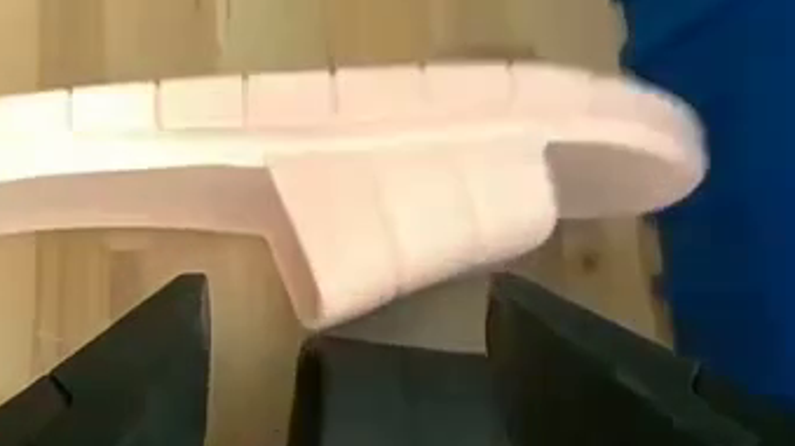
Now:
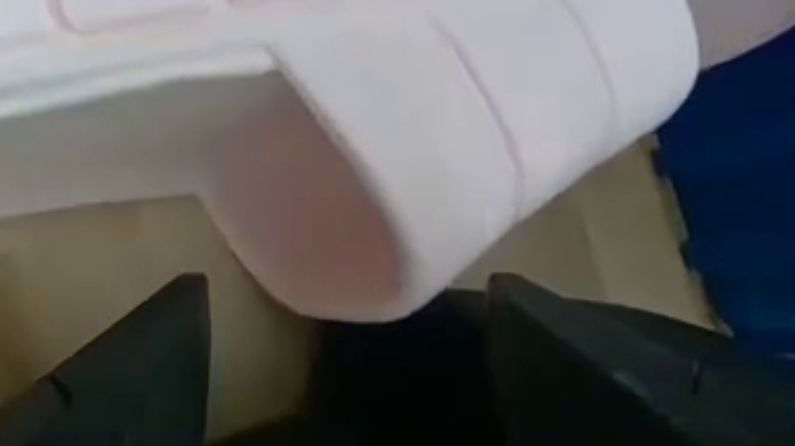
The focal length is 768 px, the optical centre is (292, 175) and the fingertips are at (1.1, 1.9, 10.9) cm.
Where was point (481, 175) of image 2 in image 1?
[367, 254]
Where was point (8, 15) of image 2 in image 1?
[133, 117]
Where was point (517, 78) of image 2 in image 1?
[406, 197]
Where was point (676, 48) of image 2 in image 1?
[530, 193]
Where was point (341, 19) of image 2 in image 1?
[309, 145]
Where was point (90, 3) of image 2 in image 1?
[175, 117]
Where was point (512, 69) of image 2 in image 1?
[405, 191]
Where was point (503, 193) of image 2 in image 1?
[378, 268]
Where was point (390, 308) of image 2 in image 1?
[314, 325]
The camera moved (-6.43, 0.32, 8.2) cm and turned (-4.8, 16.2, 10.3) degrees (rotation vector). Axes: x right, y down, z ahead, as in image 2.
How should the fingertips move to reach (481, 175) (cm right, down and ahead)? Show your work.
Match in image 1: (367, 254)
Lens distortion: small
Without the rotation = (367, 254) rotated by (4.8, -16.2, -10.3) degrees = (156, 195)
Disparity in x = 156 - 481 = -325 px
Pixels from centre = 156 - 292 = -136 px
Depth = (focal length · move right - pixels from centre · move ahead) / disparity = (768 · (-6.43) - (-136) · 8.2) / (-325) = (-4938.24 - (-1115.2)) / (-325) = -3823.04 / (-325) = 11.8 cm
Right of the camera = (x - centre x) · depth / focal length = (481 - 292) · 11.8 / 768 = 2.9 cm
Down from the camera = (y - centre y) · depth / focal length = (175 - 175) · 11.8 / 768 = 0.0 cm
From the fingertips = (right, down, depth) - fingertips = (2.9, 0.0, 11.8) - (1.1, 1.9, 10.9) = (1.8, -1.9, 0.9) cm
Between the fingers? maybe
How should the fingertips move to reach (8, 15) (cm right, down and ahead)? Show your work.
Match in image 1: (133, 117)
Lens distortion: small
Without the rotation = (133, 117) rotated by (4.8, -16.2, -10.3) degrees = (-132, 96)
Disparity in x = -132 - 8 = -140 px
Pixels from centre = -132 - 292 = -424 px
Depth = (focal length · move right - pixels from centre · move ahead) / disparity = (768 · (-6.43) - (-424) · 8.2) / (-140) = (-4938.24 - (-3476.8)) / (-140) = -1461.44 / (-140) = 10.4 cm
Right of the camera = (x - centre x) · depth / focal length = (8 - 292) · 10.4 / 768 = -3.8 cm
Down from the camera = (y - centre y) · depth / focal length = (15 - 175) · 10.4 / 768 = -2.2 cm
From the fingertips = (right, down, depth) - fingertips = (-3.8, -2.2, 10.4) - (1.1, 1.9, 10.9) = (-4.9, -4.1, -0.5) cm
Between the fingers? no
